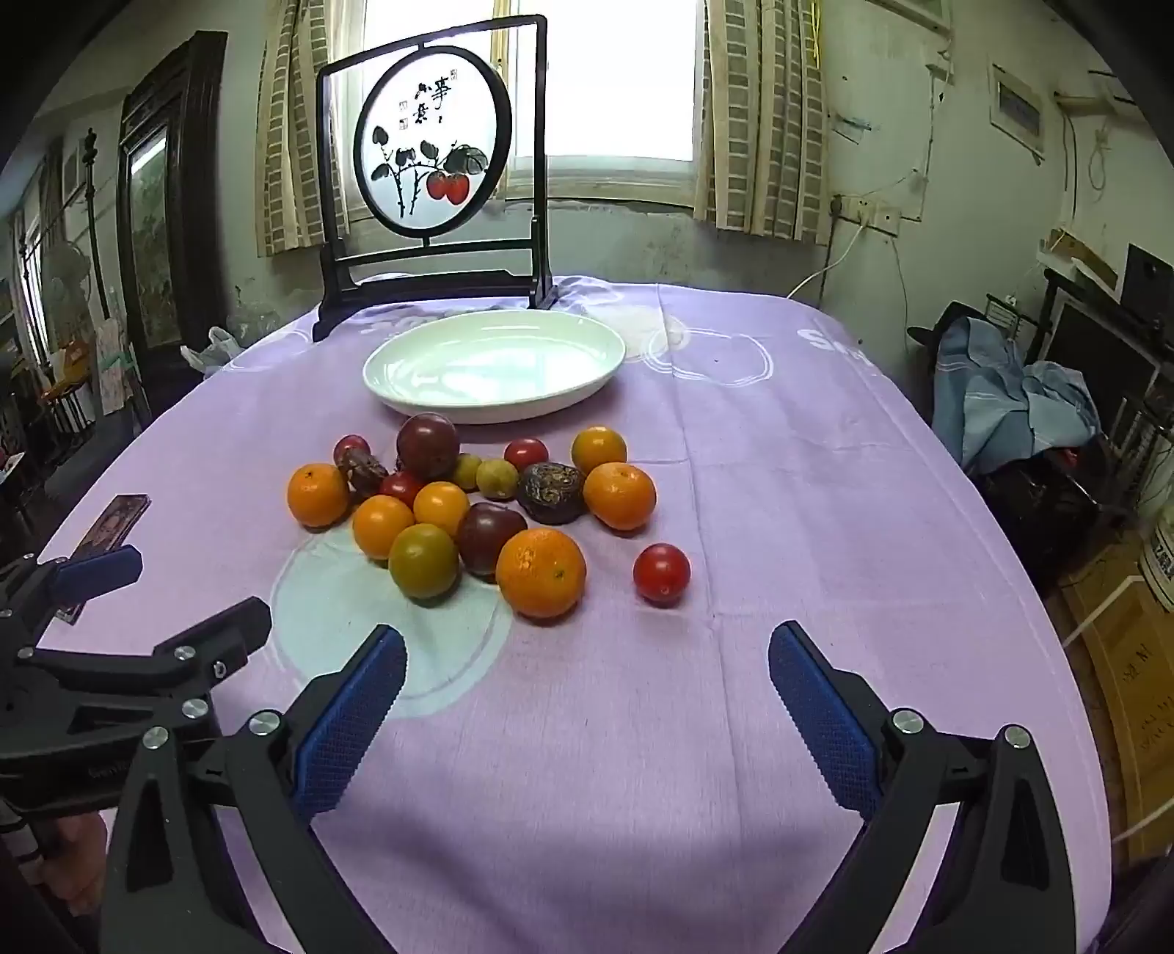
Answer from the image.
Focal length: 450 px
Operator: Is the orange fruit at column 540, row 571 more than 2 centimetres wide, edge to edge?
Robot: Yes.
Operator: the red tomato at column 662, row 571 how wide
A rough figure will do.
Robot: 3 centimetres.
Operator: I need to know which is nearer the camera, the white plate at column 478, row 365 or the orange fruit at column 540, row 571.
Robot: The orange fruit.
